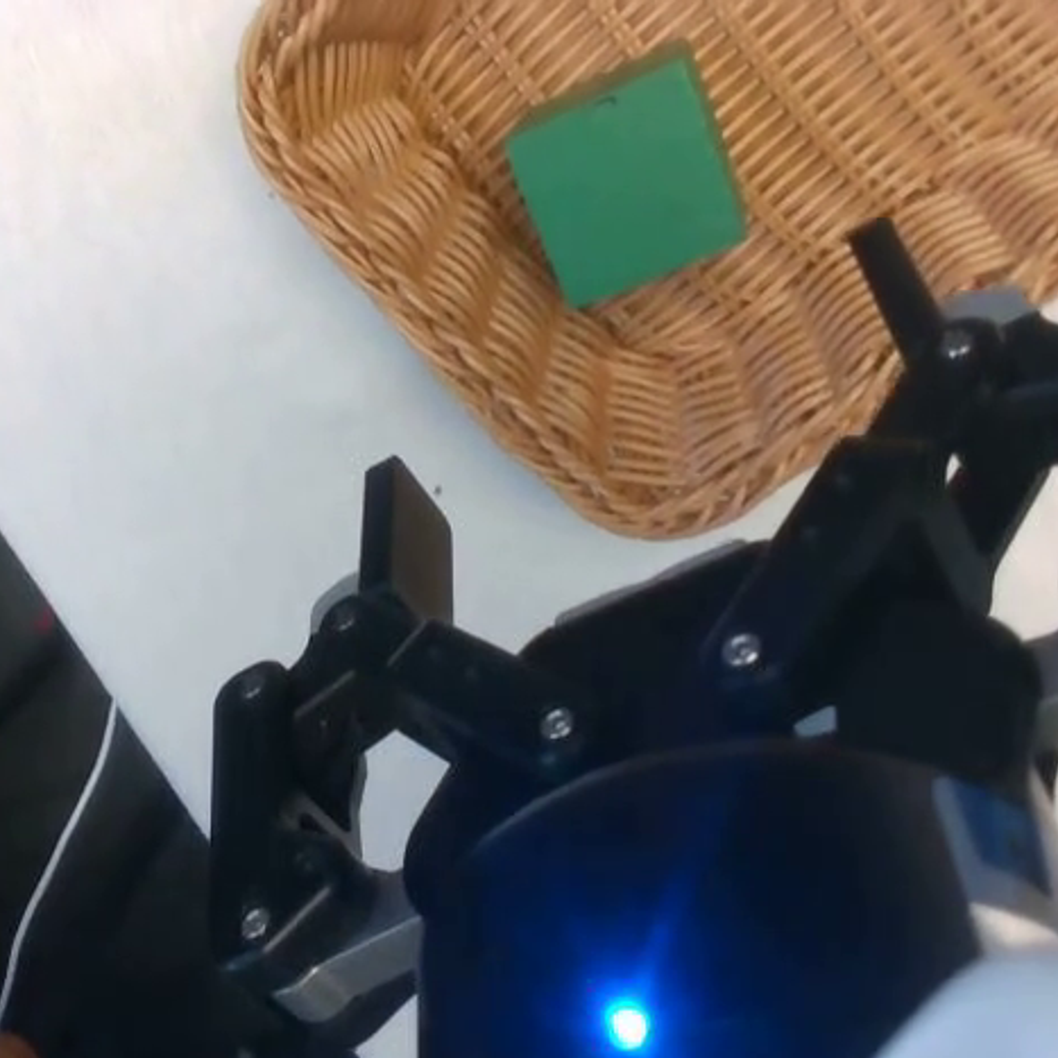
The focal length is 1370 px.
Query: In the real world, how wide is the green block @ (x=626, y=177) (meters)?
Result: Looks like 0.052 meters.
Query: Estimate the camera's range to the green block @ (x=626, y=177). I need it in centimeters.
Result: Depth: 36.0 centimeters.
